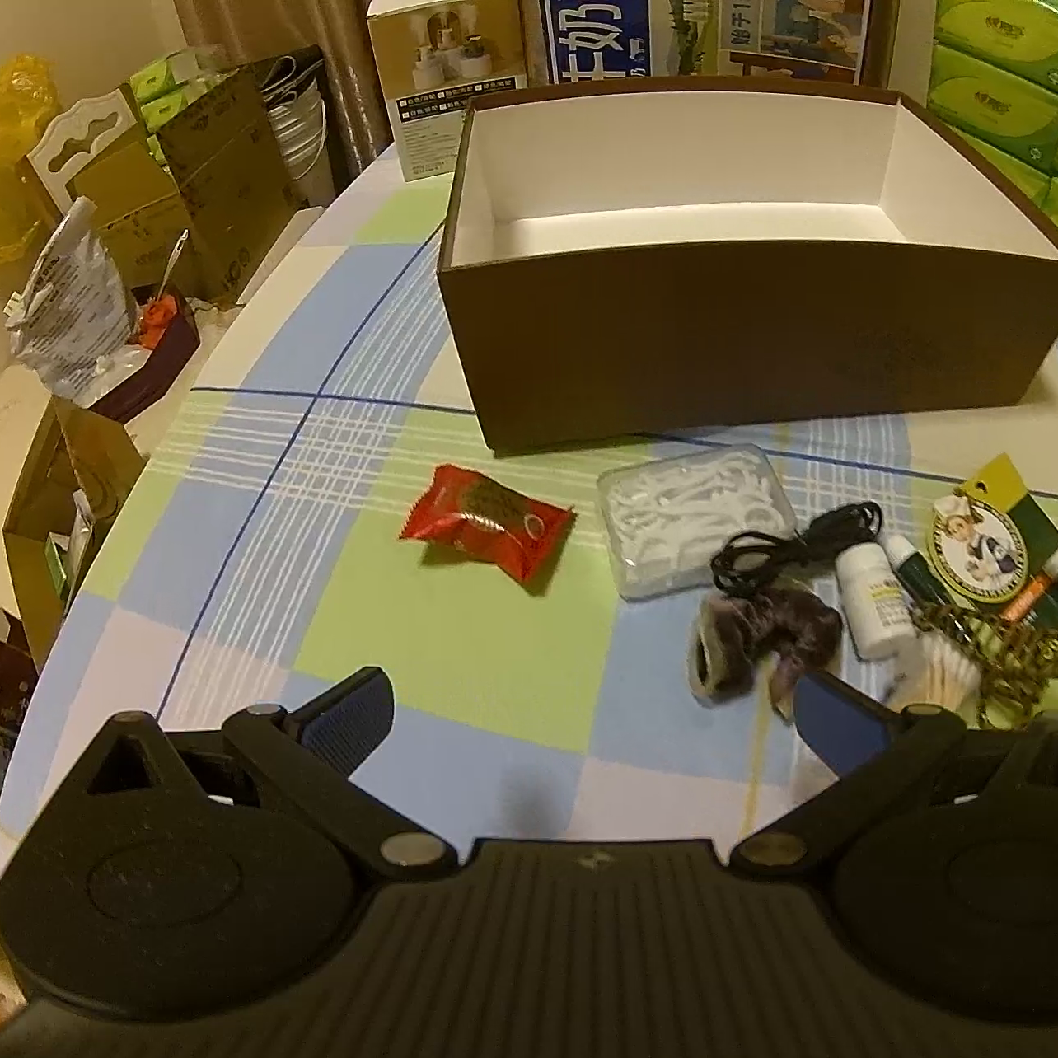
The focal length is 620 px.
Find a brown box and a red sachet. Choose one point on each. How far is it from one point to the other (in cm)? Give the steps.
Brown box: at (662, 255), depth ≈ 22.7 cm
Red sachet: at (465, 511), depth ≈ 27.3 cm
Difference in the image plane ≈ 13.2 cm
Depth difference = 27.3 − 22.7 = 4.6 cm
Distance = √(difference in the image plane² + depth difference²) = √(13.2² + 4.6²) = 14.0 cm
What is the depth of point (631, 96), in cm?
36.2
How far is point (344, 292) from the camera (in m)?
0.42
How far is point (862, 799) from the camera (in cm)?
6.8
